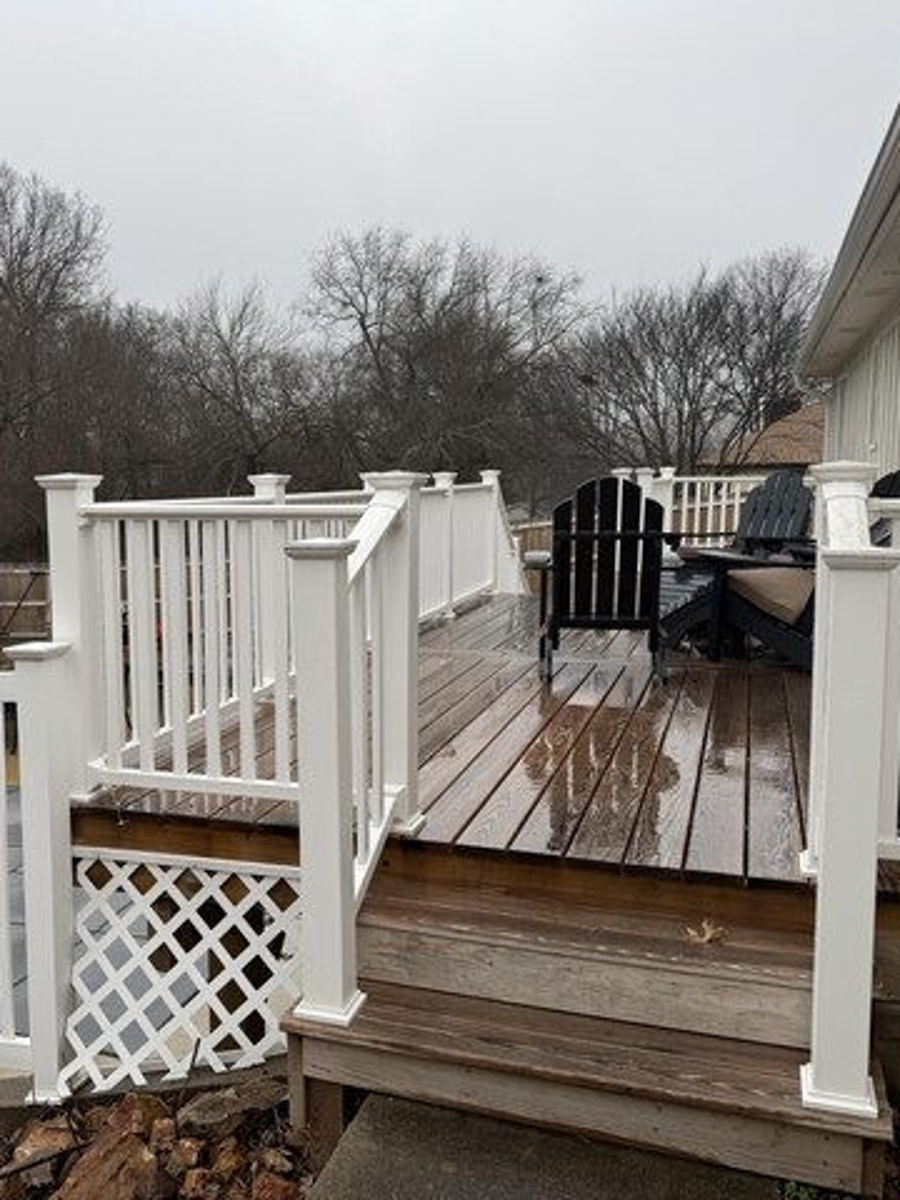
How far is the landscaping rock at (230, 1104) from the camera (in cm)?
256.1
